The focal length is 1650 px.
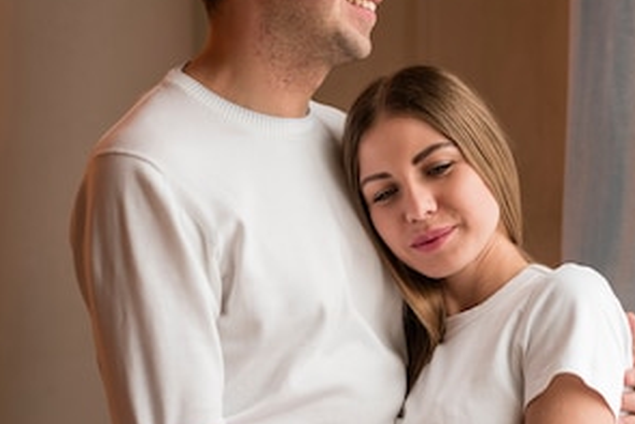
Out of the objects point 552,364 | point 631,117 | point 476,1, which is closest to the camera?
point 552,364

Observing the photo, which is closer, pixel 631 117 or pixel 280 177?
pixel 280 177

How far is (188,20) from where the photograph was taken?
4.49 m

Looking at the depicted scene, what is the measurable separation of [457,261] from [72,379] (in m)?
2.11

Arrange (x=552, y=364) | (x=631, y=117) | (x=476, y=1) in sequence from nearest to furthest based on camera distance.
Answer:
(x=552, y=364), (x=631, y=117), (x=476, y=1)

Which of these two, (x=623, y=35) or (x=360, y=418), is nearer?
(x=360, y=418)

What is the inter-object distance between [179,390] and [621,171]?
0.93 metres

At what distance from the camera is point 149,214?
6.28 ft

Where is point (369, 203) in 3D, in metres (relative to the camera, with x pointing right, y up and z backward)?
(0.06, 0.01, -2.07)

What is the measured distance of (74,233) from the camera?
2031 millimetres

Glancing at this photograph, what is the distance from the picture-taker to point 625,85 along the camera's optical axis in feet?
8.13

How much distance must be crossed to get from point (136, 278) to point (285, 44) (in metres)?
0.42

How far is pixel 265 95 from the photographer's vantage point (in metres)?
2.13

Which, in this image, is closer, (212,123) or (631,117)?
(212,123)

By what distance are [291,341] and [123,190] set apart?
0.88 feet

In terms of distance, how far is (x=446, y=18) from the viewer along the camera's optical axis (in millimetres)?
4135

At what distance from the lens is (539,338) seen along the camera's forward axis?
6.15 ft

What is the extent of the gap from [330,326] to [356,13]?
43cm

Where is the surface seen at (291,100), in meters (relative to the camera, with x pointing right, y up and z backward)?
(-0.03, 0.15, -2.15)

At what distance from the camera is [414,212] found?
198cm

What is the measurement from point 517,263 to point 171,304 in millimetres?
454

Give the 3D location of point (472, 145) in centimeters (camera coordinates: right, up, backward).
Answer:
(19, 8, -201)

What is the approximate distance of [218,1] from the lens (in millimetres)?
2195
